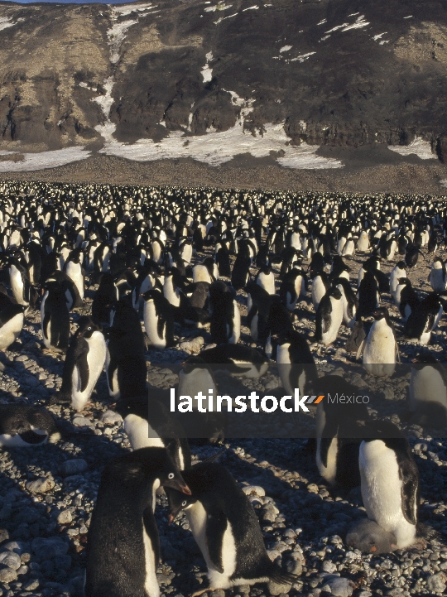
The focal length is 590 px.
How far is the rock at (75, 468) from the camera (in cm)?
480.5
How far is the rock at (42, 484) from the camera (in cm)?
446.5
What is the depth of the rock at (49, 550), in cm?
368.8
